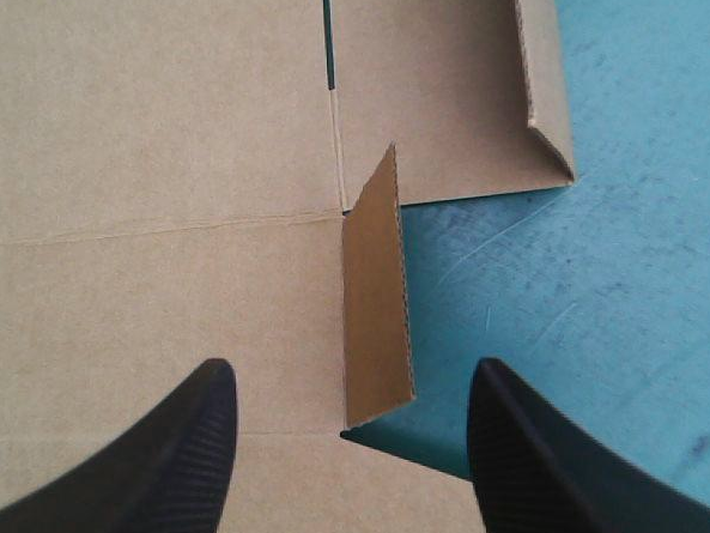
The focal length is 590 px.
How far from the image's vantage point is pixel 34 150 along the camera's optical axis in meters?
0.314

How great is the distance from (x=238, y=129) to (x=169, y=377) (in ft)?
0.414

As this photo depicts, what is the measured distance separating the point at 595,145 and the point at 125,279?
0.760ft

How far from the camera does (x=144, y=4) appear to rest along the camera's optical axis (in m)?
0.310

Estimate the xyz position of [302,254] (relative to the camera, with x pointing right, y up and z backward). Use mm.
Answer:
(-25, 6, -281)

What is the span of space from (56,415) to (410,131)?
22.2cm

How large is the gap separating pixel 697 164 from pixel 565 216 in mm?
57

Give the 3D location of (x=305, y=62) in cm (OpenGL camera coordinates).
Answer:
(-2.4, 10.1, -29.0)

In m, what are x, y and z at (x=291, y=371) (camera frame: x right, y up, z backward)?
(-0.030, -0.049, -0.276)

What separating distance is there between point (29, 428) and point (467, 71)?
0.276m

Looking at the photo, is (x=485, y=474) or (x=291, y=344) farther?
(x=291, y=344)

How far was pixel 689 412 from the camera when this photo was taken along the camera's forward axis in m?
0.246

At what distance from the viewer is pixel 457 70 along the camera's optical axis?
276 mm

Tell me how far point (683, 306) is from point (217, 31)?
25.2 centimetres

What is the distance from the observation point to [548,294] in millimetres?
260

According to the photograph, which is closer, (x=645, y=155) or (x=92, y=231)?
(x=645, y=155)

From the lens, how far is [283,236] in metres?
0.284

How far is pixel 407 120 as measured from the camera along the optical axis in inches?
10.95

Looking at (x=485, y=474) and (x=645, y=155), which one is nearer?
(x=485, y=474)

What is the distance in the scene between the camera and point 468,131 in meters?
0.272

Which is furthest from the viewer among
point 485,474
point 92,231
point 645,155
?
point 92,231

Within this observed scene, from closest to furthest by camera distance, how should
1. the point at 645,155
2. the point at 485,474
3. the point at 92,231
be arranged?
the point at 485,474 < the point at 645,155 < the point at 92,231

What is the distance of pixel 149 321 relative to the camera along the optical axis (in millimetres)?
292
